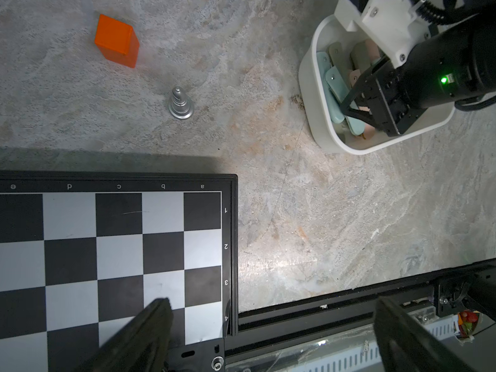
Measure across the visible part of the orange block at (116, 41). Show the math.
Physical size ≈ 3.9 cm
Endpoints: (110, 60), (123, 23)
Size in pixels = √((123 − 110)² + (60 − 23)²) = 39 px
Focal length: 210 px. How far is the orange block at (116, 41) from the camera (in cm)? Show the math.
Depth = focal length × physical size ÷ size in pixels = 210 × 3.9 ÷ 39 = 21.0 cm
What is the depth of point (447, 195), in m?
0.418
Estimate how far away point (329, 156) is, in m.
0.327
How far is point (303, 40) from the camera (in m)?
0.306
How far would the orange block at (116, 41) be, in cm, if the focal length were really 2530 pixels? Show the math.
Depth = focal length × physical size ÷ size in pixels = 2530 × 3.9 ÷ 39 = 253.0 cm
